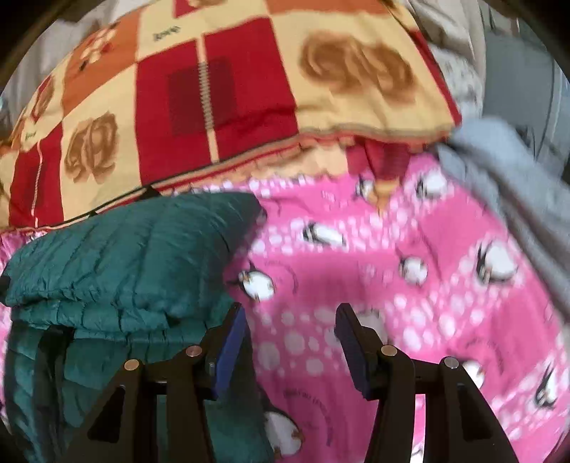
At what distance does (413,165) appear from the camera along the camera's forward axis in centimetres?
26.6

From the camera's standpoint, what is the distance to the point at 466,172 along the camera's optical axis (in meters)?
0.205

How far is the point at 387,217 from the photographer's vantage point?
0.283 meters

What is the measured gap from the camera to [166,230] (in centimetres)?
17.8

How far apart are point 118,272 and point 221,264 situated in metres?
0.095

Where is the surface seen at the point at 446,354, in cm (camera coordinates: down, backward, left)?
(9.8, -15.4, -15.3)

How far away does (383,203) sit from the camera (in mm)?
289

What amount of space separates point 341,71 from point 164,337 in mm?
412

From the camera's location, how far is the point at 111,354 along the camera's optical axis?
0.130 m

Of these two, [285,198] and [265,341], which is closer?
[265,341]

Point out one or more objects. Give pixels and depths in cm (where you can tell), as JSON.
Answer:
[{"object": "bedsheet", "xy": [392, 302], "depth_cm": 20.1}, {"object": "grey cloth", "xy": [516, 186]}]

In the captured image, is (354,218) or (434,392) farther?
(354,218)

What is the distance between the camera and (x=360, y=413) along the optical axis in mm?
126

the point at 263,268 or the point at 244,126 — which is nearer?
the point at 263,268

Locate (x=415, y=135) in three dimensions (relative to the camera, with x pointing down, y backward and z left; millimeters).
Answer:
(-169, -247, -184)

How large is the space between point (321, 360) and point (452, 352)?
0.134 m

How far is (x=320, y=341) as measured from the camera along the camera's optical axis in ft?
0.569

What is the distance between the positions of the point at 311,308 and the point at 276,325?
3.7 centimetres
